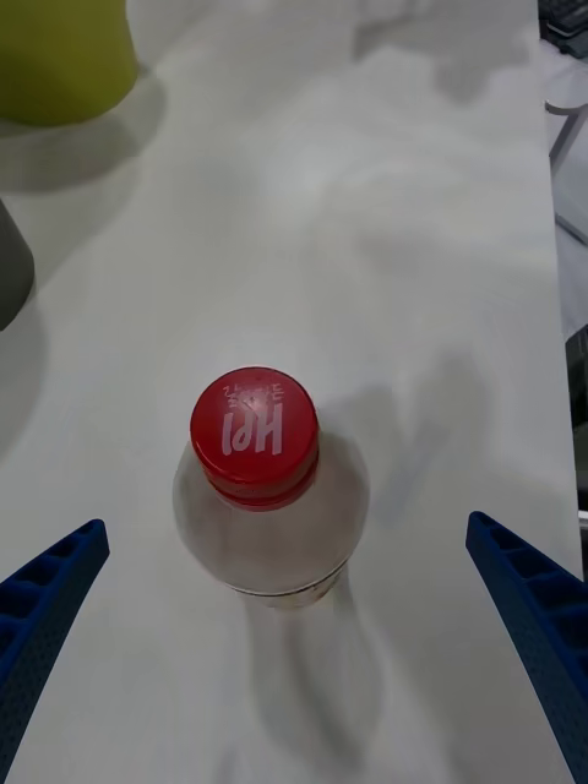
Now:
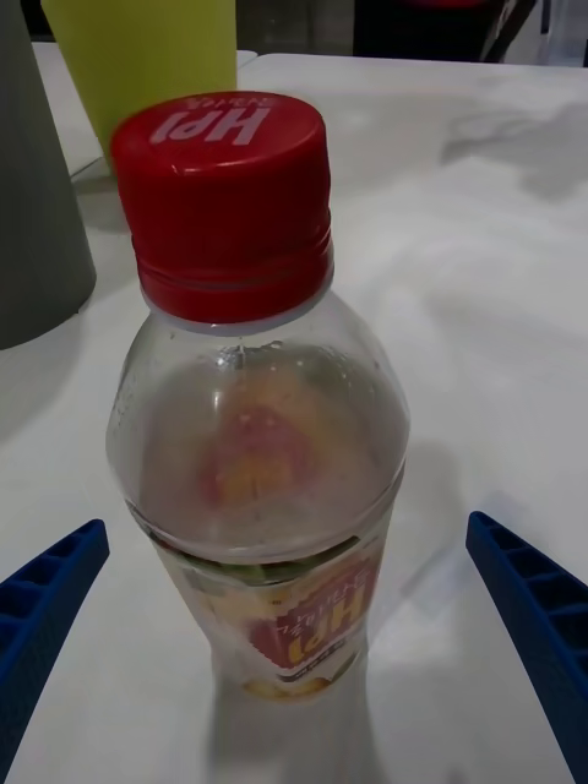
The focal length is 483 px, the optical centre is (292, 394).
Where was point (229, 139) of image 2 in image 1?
[269, 449]
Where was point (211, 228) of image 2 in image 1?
[265, 491]
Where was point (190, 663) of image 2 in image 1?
[223, 594]
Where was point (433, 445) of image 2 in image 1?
[376, 388]
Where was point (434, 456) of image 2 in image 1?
[378, 398]
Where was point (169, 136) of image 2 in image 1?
[233, 447]
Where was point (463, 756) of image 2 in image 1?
[417, 613]
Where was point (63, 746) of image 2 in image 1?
[149, 665]
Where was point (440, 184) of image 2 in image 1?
[355, 90]
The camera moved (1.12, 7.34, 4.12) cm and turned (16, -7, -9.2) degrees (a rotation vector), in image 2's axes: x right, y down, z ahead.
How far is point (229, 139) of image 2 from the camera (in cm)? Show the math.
Same point in image 1: (269, 449)
Lens distortion: small
Corrected for the turn = (269, 449) rotated by (-16, 7, 9.2) degrees = (308, 594)
Disparity in y = 594 − 139 = 455 px
Pixels from centre = 594 − 394 = 200 px
Depth = (focal length × move down − pixels from centre × move ahead) ÷ disparity = (483 × 7.34 − 200 × 4.12) ÷ 455 = (3545.22 − 824) ÷ 455 = 2721.22 ÷ 455 = 6.0 cm
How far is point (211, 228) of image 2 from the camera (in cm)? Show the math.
Same point in image 1: (265, 491)
Lens distortion: small
Corrected for the turn = (265, 491) rotated by (-16, 7, 9.2) degrees = (296, 642)
Disparity in y = 642 − 228 = 414 px
Pixels from centre = 642 − 394 = 248 px
Depth = (focal length × move down − pixels from centre × move ahead) ÷ disparity = (483 × 7.34 − 248 × 4.12) ÷ 414 = (3545.22 − 1021.76) ÷ 414 = 2523.46 ÷ 414 = 6.1 cm
